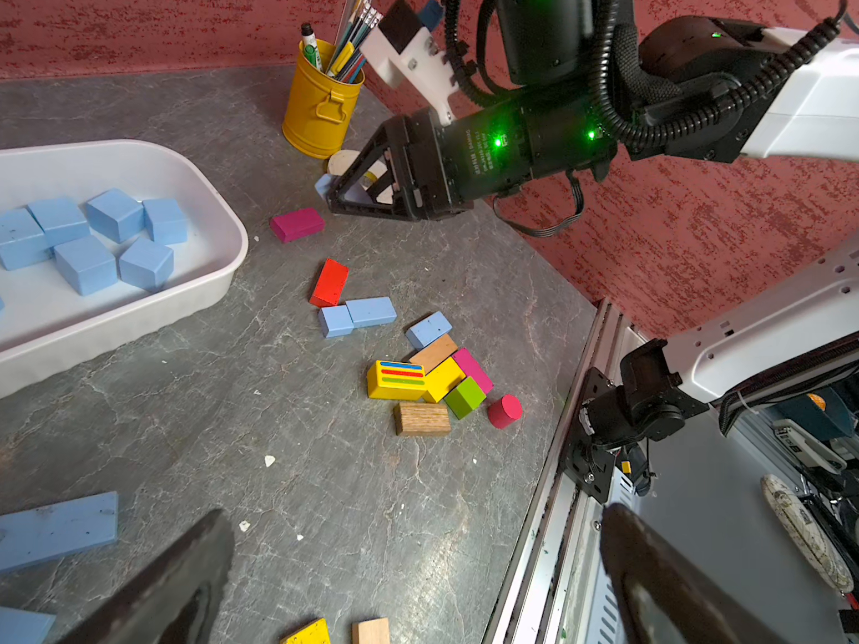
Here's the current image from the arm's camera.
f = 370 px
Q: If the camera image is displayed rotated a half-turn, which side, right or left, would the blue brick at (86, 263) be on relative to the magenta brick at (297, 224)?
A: right
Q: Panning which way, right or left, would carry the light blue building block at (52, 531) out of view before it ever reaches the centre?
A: right
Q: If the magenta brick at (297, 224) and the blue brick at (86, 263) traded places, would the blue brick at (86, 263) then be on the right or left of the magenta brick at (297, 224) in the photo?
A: right
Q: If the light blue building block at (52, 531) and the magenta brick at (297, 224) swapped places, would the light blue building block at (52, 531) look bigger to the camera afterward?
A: no
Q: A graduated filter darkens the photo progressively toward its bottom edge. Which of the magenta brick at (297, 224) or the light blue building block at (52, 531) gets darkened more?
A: the light blue building block
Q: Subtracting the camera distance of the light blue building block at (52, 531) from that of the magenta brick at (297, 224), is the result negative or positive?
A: positive
